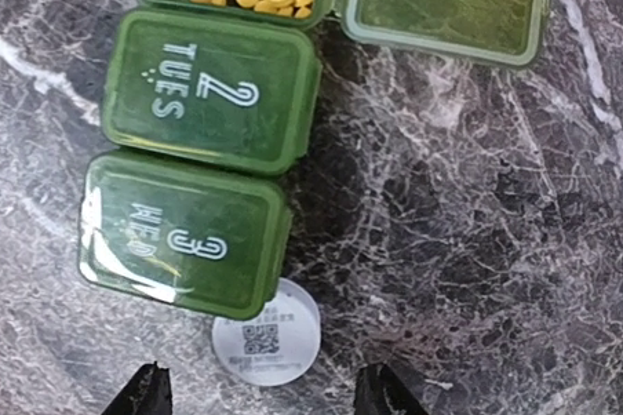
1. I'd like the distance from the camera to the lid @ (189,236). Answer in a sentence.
In camera coordinates, the lid @ (189,236) has a depth of 8.8 cm.
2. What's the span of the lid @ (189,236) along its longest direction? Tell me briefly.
Tip to tip, the lid @ (189,236) measures about 4.1 cm.
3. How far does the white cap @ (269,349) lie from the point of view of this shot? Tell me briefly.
The camera depth at the white cap @ (269,349) is 10.3 cm.
